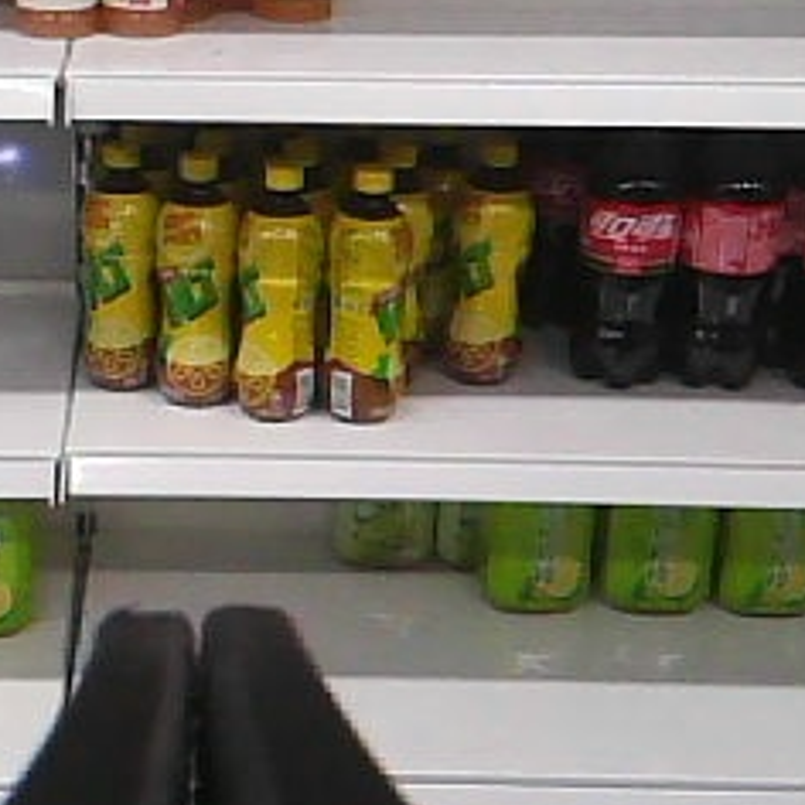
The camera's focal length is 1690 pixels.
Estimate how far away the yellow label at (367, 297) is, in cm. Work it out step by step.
Real span ≈ 12.3 cm
Edge pixels: (364, 372), (372, 219)
Apparent span = √((372 - 364)² + (372 - 219)²) = 153 px
Depth = focal length · real span / apparent span = 1690 · 12.3 / 153 = 135.9 cm
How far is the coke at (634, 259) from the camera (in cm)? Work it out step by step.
Real span ≈ 7.6 cm
Edge pixels: (582, 255), (677, 264)
Apparent span = √((677 - 582)² + (264 - 255)²) = 95 px
Depth = focal length · real span / apparent span = 1690 · 7.6 / 95 = 135.2 cm
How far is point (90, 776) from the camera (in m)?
0.092
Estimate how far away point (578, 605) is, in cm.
155.3
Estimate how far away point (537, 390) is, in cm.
139.8
